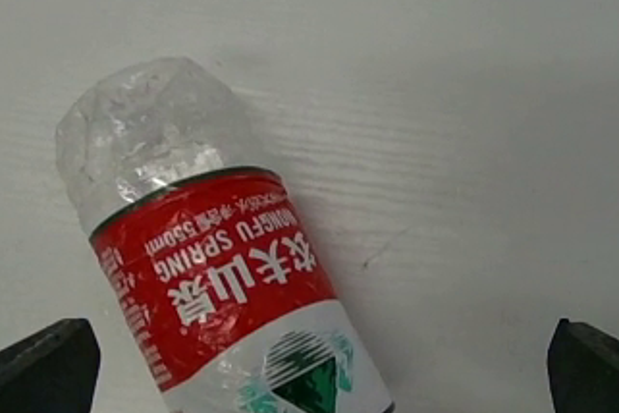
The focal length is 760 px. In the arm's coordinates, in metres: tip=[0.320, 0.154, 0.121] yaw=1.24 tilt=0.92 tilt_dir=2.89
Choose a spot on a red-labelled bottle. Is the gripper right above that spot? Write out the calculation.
Red-labelled bottle: pixel (251, 386)
Going straight down, the gripper lands at: (349, 316)
Offset right in the image ≈ -0.025 m
Offset up in the image ≈ -0.018 m
Image right, in the arm's axes = (cos(yaw), sin(yaw)) = (cos(1.24), sin(1.24)) = (0.325, 0.946)
Image up, in the arm's axes = (-sin(yaw), cos(yaw)) = (-0.946, 0.325)
Move = offset right · image right + offset up · image up = -0.025 · (0.325, 0.946) + (-0.018) · (-0.946, 0.325) = (0.009, -0.030) m
Goal = tip + move = (0.320, 0.154) + (0.009, -0.030) = (0.329, 0.124) m
Distance to move = √(0.009² + (-0.030)²) = 0.031 m
Lined up (within 0.02 m)? 0.031 ≥ 0.02, so no
